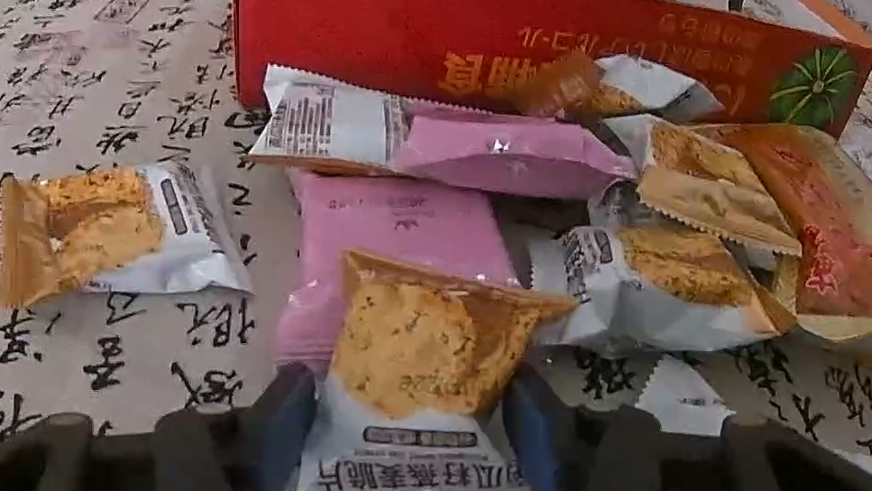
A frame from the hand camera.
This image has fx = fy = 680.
Next: the cracker packet @ (405, 442) or the pink packet @ (465, 149), which is closer to the camera?
The cracker packet
Planning a pinch grasp: is the pink packet @ (465, 149) narrower than the 40 mm finger gap? (Y/N)
Y
Length of the pink packet @ (465, 149) (longest side)? In millimeters, please.
74 mm
